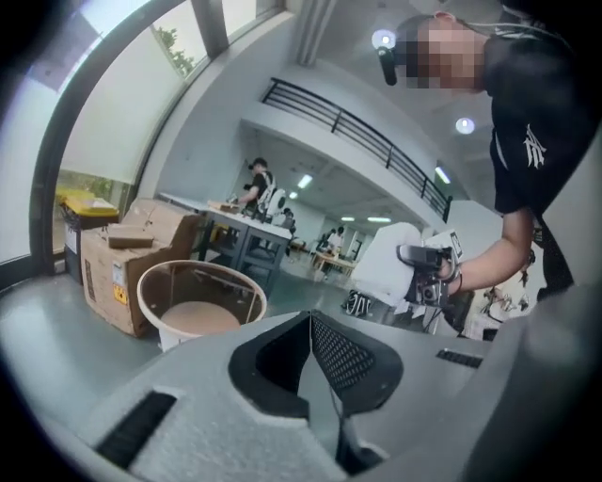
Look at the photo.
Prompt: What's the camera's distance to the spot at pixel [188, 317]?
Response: The spot at pixel [188, 317] sits about 0.61 meters away.

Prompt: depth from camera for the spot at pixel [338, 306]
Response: Looks like 2.04 meters.

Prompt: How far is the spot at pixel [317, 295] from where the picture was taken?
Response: About 2.27 meters from the camera.

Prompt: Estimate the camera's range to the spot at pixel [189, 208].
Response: The camera is 1.08 meters from the spot at pixel [189, 208].

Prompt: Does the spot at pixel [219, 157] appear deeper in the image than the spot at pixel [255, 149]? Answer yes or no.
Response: No.

